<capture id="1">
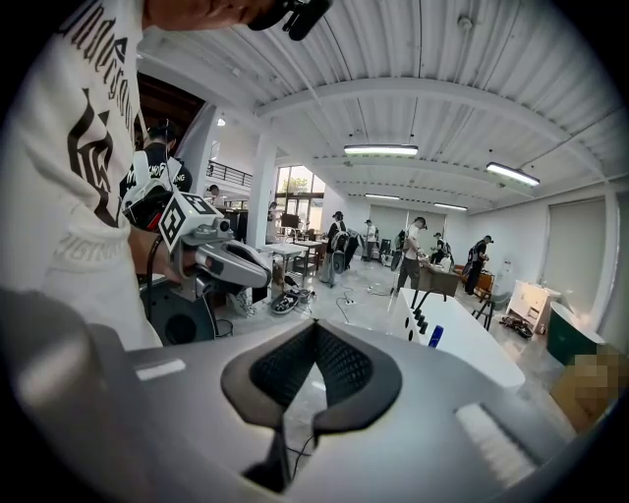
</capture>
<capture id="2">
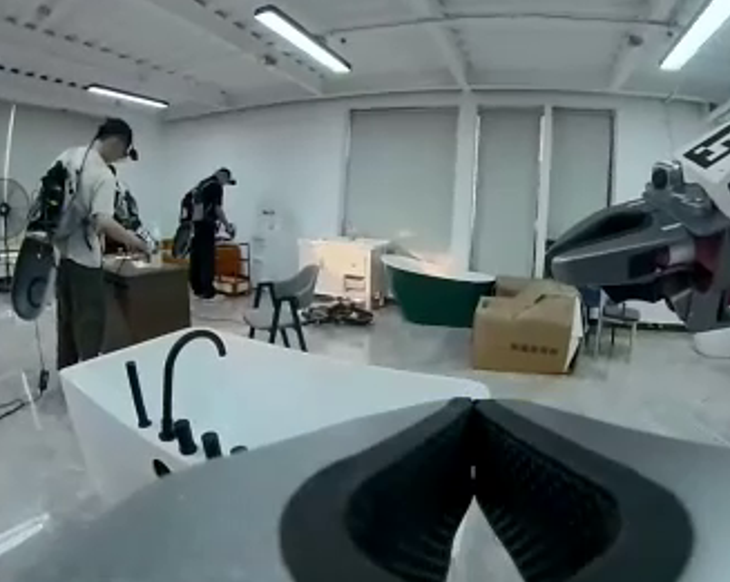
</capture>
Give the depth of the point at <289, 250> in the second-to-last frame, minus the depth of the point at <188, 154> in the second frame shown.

-3.21m.

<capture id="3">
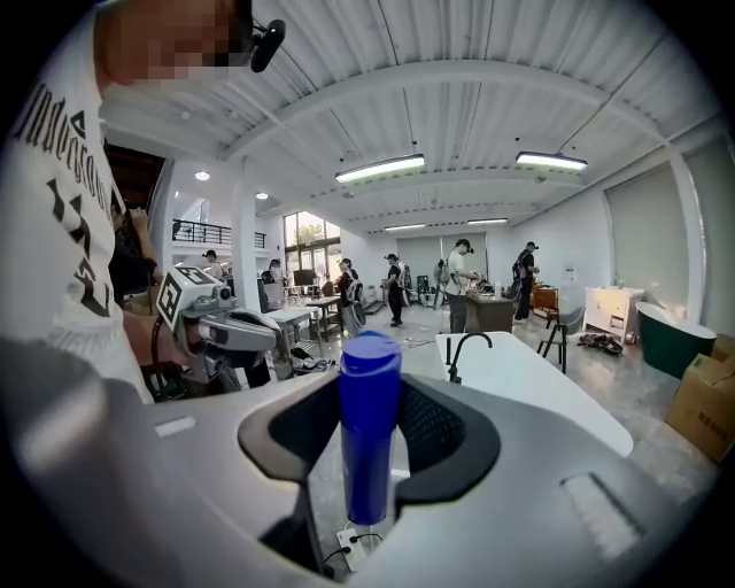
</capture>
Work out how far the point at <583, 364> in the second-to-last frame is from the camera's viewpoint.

2.40m.

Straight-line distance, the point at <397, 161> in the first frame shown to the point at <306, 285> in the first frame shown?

3.22m.

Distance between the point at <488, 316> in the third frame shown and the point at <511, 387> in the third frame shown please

1.57m.

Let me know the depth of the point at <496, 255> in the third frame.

4.74m.

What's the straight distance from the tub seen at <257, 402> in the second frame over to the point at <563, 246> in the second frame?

1.11m.

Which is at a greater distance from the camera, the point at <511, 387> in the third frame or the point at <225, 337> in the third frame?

The point at <511, 387> in the third frame.

